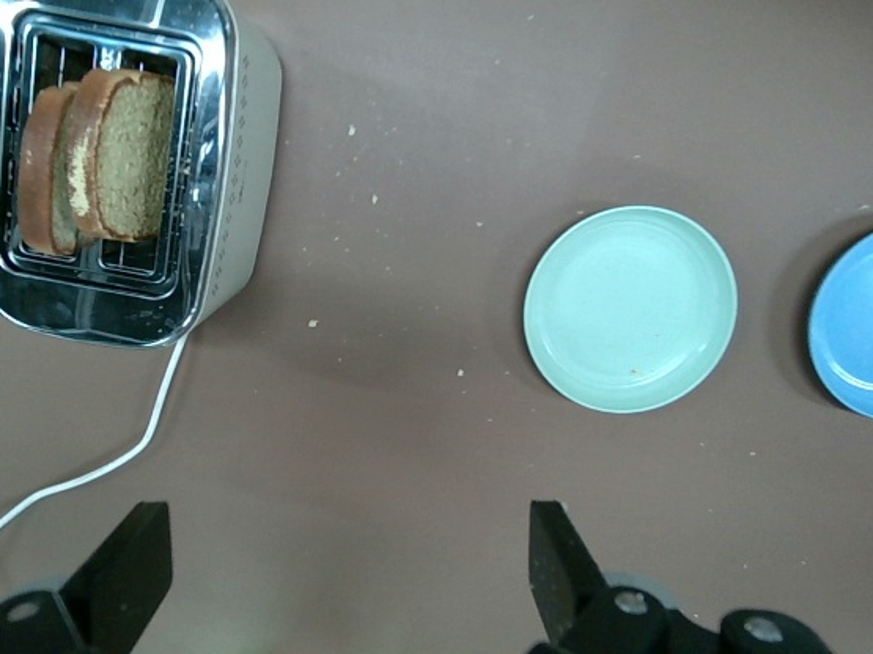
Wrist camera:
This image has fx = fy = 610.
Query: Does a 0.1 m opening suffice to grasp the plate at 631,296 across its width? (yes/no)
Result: no
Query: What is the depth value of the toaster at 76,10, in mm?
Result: around 363 mm
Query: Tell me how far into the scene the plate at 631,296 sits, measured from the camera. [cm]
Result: around 57.9 cm
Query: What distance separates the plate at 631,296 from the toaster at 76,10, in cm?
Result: around 50.3 cm
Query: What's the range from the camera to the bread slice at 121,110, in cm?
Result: around 35.3 cm
